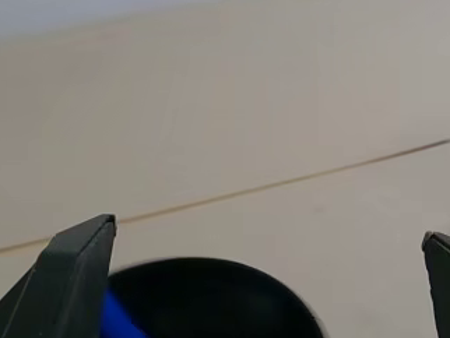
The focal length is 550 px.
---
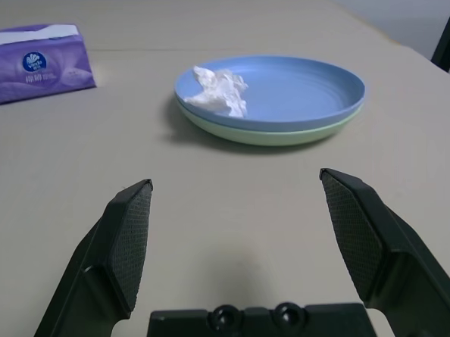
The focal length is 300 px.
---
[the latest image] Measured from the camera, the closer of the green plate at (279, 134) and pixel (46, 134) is the green plate at (279, 134).
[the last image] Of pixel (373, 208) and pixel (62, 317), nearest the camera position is pixel (62, 317).
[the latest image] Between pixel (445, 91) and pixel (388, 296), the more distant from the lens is pixel (445, 91).
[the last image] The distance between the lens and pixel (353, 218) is 10 cm.
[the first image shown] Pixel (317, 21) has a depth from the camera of 64 cm.
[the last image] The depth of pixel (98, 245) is 8 cm.
